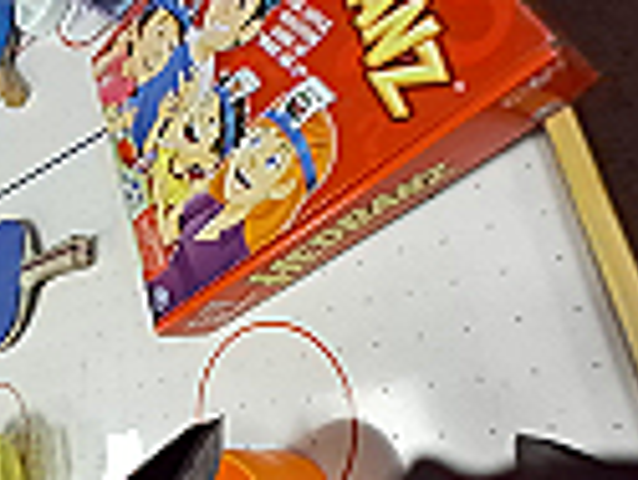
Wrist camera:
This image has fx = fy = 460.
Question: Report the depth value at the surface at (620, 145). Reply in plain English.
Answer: It's about 900 mm away.

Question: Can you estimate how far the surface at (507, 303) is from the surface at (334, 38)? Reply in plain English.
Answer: It's about 166 mm.

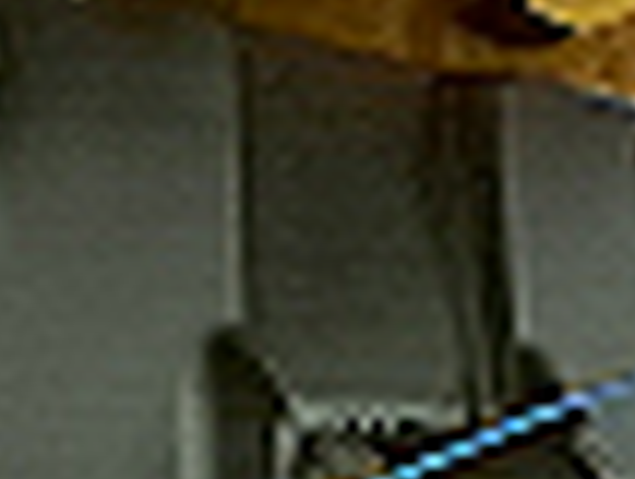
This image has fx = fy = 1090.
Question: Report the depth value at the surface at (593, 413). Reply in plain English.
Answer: It's about 685 mm away.

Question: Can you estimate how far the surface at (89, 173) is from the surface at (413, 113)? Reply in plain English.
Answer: It's about 251 mm.

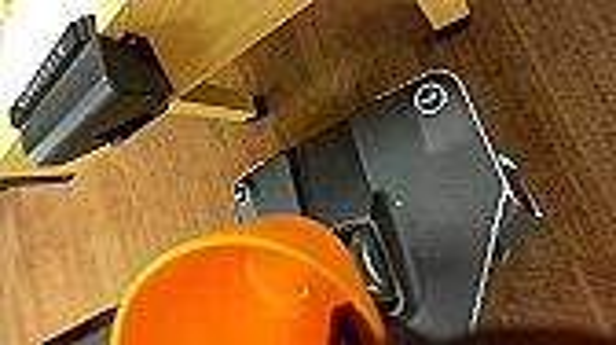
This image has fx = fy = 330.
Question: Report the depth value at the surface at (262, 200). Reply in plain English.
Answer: It's about 853 mm away.

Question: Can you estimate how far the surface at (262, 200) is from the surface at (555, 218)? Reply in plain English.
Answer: It's about 680 mm.

